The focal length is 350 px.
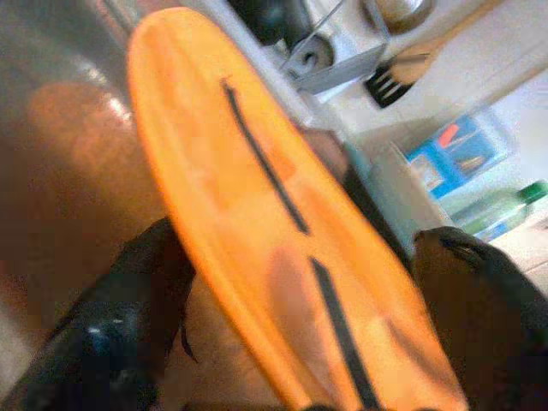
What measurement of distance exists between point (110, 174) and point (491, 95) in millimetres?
700

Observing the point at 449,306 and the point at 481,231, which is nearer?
the point at 449,306

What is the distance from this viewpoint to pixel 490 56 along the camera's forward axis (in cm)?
62.2

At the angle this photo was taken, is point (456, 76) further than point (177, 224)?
Yes

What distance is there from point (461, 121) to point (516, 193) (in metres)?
0.157

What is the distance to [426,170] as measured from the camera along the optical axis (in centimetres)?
60.0

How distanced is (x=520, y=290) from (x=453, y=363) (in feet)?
0.083

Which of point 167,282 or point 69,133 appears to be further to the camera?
point 69,133

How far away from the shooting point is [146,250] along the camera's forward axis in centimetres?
7.2

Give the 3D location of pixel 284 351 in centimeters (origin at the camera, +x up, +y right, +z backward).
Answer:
(-2.7, 0.2, -6.3)

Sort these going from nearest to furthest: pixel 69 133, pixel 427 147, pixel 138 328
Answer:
pixel 138 328, pixel 69 133, pixel 427 147

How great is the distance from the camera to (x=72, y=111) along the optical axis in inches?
6.30

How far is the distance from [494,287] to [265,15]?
0.297 m

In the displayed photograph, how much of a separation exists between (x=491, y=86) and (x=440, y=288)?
2.286ft

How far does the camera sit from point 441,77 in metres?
0.660

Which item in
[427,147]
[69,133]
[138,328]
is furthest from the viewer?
[427,147]

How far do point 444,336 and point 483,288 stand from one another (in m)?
0.021

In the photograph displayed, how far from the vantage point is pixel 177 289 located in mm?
78

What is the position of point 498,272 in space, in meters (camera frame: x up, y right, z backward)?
(-0.014, 0.045, -0.069)

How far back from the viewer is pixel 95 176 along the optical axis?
166 mm

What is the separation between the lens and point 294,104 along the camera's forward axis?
0.313 m

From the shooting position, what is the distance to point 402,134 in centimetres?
71.7

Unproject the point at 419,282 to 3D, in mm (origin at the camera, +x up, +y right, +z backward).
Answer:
(-23, 42, -100)
